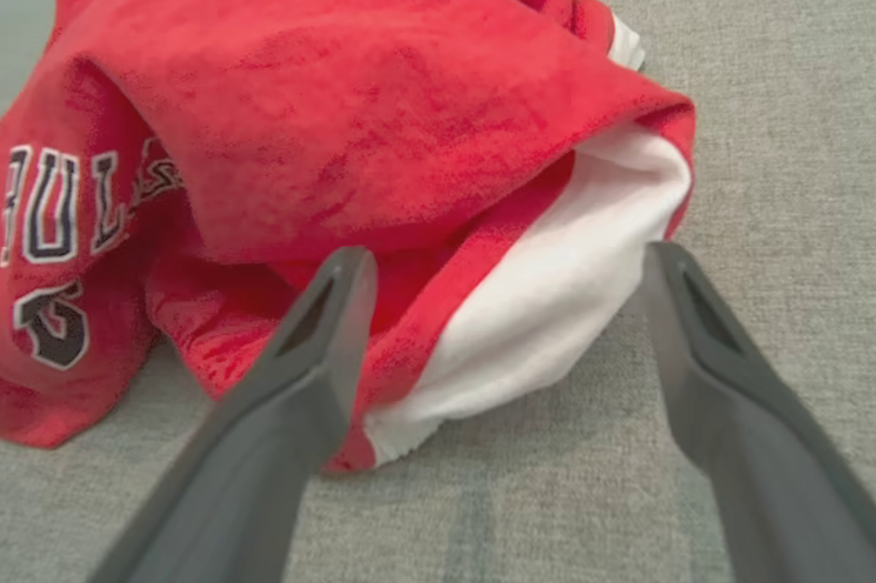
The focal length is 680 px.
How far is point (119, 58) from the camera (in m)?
0.13
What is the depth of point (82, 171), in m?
0.14
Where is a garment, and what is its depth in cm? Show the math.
Position in the image: (326, 80)
Endpoints: (33, 71), (592, 339)
Span in the image = √((592 − 33)² + (339 − 71)²) = 620 px
Physical span ≈ 12.6 cm
Distance = focal length × physical span ÷ span in the image = 680 × 12.6 ÷ 620 = 13.8 cm
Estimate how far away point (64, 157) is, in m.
0.14
